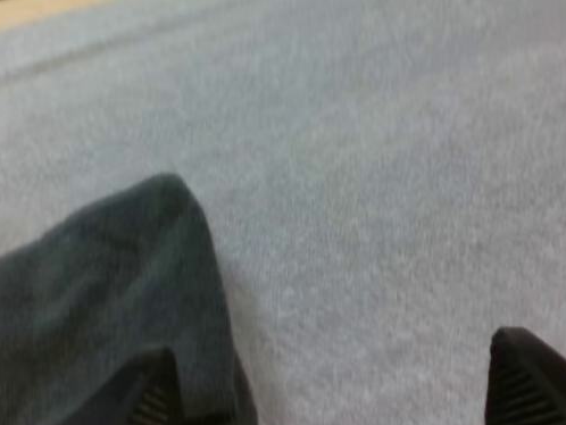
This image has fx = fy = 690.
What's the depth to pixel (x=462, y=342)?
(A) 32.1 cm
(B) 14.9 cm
(A)
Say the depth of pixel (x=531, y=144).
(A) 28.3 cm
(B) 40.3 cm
(B)
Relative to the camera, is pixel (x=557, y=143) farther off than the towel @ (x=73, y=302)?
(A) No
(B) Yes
(B)
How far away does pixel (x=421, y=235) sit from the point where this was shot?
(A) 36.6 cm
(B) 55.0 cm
(A)
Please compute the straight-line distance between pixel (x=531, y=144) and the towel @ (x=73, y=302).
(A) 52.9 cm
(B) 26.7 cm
(B)
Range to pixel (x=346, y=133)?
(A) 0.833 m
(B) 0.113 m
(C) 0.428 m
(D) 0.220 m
(C)
